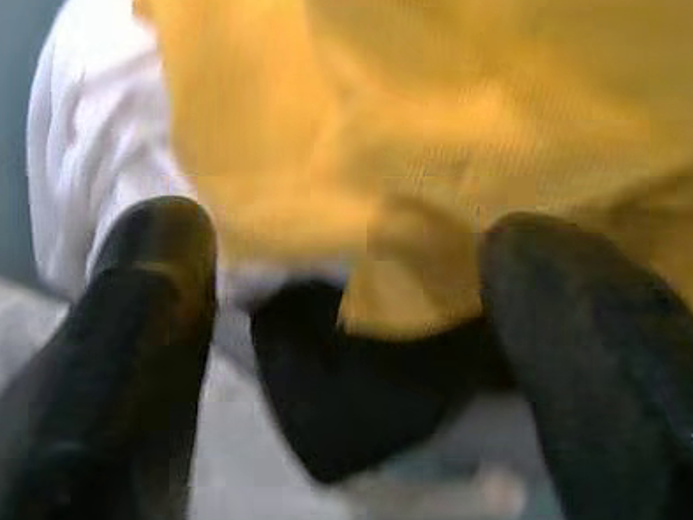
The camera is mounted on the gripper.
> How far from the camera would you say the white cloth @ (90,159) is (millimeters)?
about 259 mm
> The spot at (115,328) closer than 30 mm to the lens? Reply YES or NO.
NO
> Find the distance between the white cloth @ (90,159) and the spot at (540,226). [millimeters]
about 207 mm
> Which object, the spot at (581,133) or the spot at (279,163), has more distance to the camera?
the spot at (279,163)
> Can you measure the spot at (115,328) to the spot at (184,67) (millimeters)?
about 144 mm
